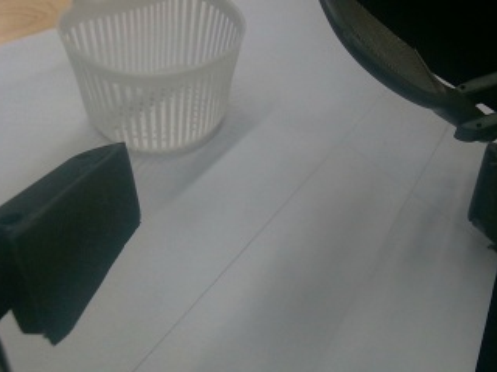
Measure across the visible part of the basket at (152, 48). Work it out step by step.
True size: about 11.2 cm
Opposite edges: (75, 75), (232, 75)
Size in pixels = 232 - 75 = 157 px
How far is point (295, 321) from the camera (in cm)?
24.6
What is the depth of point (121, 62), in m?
0.290
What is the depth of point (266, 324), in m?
0.239
